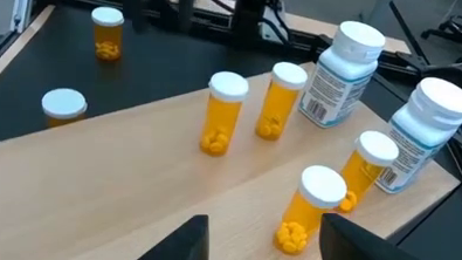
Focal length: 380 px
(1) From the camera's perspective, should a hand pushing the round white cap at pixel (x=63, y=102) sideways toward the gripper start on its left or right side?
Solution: Left.
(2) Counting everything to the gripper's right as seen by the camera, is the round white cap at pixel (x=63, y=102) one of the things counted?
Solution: No.
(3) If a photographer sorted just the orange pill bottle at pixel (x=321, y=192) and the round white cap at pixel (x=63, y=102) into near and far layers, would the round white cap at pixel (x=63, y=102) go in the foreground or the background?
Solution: The background.
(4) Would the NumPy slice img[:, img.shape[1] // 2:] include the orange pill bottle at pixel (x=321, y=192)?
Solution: Yes.
